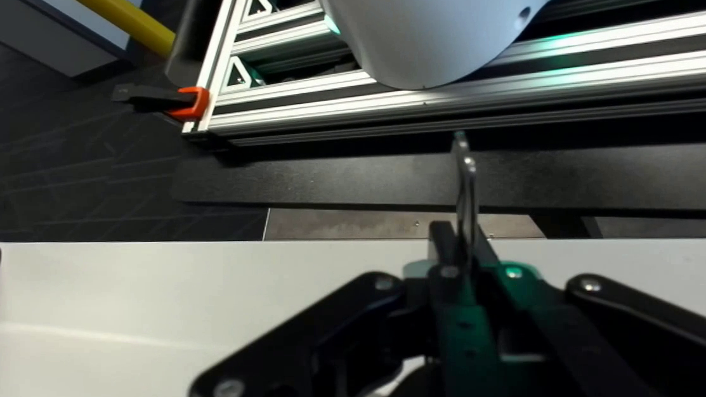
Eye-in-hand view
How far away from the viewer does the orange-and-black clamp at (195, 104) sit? 43.2 cm.
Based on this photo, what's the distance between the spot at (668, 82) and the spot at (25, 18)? Approximately 279.4 cm.
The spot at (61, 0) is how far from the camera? The depth is 227.3 cm.
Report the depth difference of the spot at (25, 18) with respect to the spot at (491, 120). 198.6 cm more distance.
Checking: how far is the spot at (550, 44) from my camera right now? Roughly 26.5 cm.
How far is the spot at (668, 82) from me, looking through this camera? Estimated at 22.7 cm.
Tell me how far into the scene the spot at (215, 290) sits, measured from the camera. About 34.4 cm from the camera.
